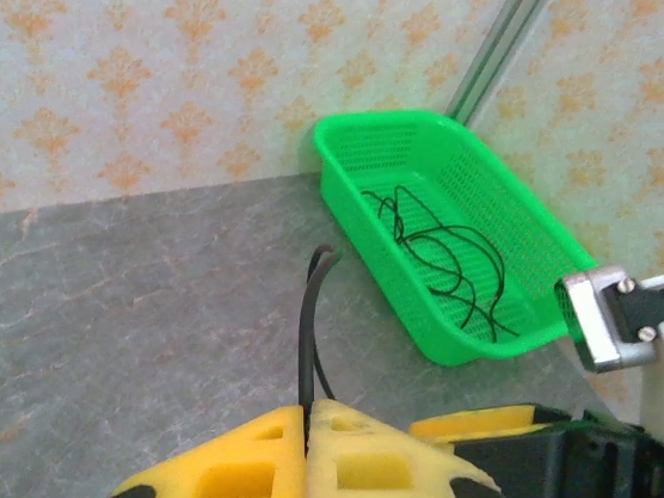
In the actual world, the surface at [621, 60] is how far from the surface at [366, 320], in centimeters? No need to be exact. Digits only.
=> 42
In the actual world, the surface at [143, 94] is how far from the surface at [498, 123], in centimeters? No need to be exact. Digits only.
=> 49
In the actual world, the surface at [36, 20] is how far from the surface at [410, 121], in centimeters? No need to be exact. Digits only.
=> 48
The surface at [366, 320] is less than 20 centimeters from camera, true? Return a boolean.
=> False
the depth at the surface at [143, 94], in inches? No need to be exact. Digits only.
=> 19
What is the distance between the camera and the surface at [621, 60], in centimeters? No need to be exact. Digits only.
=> 55
